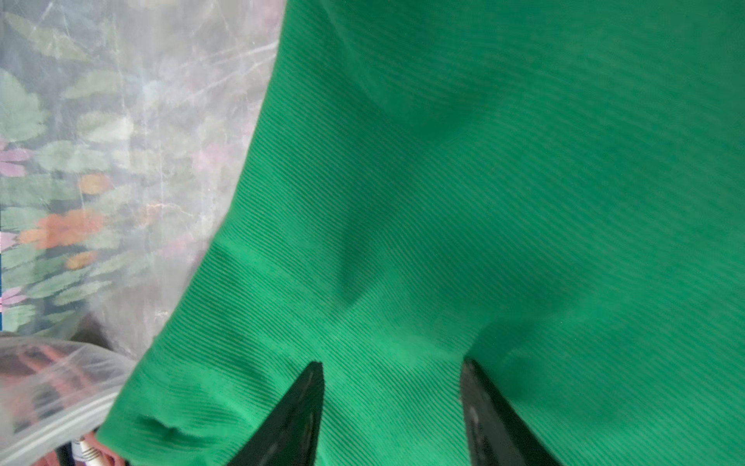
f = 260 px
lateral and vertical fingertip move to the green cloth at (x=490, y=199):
34 millimetres right, 58 millimetres up
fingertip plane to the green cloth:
16 millimetres
